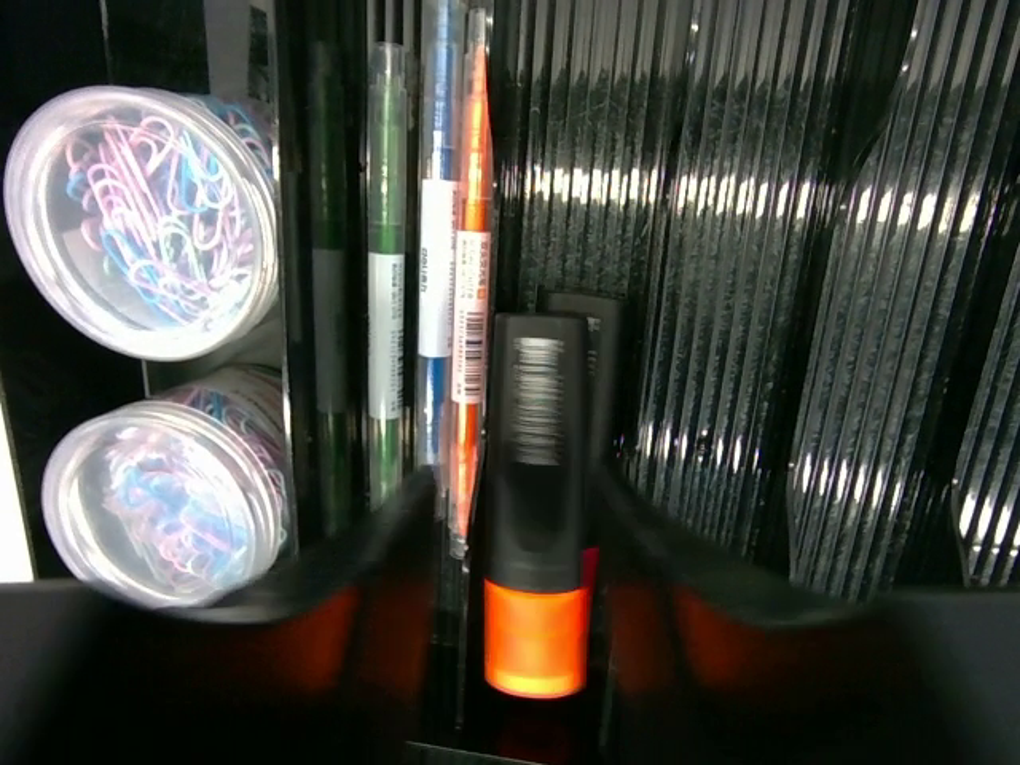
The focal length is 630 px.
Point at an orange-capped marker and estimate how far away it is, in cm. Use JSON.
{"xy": [536, 462], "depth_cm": 16.4}
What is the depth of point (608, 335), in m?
0.170
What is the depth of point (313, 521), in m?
0.178
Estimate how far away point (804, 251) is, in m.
0.161
